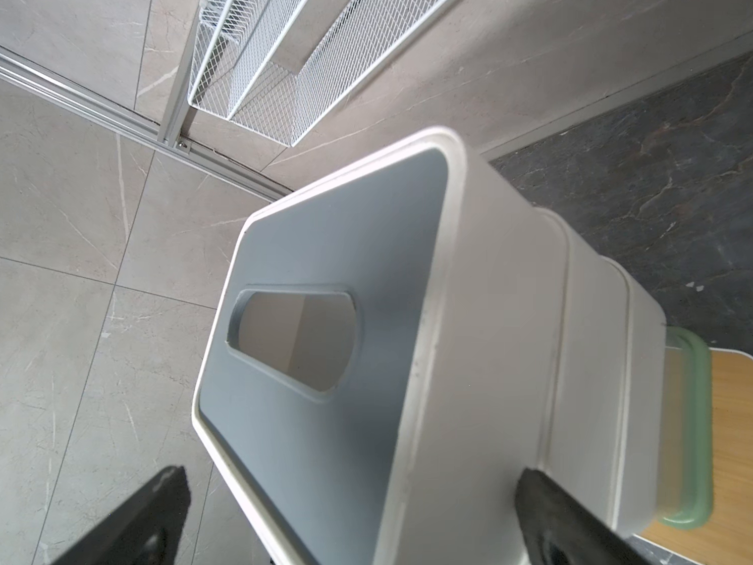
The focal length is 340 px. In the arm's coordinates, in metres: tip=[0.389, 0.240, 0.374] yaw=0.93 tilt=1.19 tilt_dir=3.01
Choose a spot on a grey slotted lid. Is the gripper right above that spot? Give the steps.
Grey slotted lid: at (324, 407)
Spot straight below the gripper: (359, 484)
Error right in the image: about -0.018 m
Error up in the image: about 0.021 m
Image right, in the arm's axes = (cos(yaw), sin(yaw)) = (cos(0.93), sin(0.93)) = (0.598, 0.802)
Image up, in the arm's axes = (-sin(yaw), cos(yaw)) = (-0.802, 0.598)
Move = error right * image right + error up * image up = -0.018 * (0.598, 0.802) + 0.021 * (-0.802, 0.598) = (-0.028, -0.002) m
Target = tip + move = (0.389, 0.240) + (-0.028, -0.002) = (0.361, 0.238) m
Length of the move = sqrt((-0.028)^2 + (-0.002)^2) = 0.028 m
Lined up (within 0.02 m)? 0.028 >= 0.02, so no
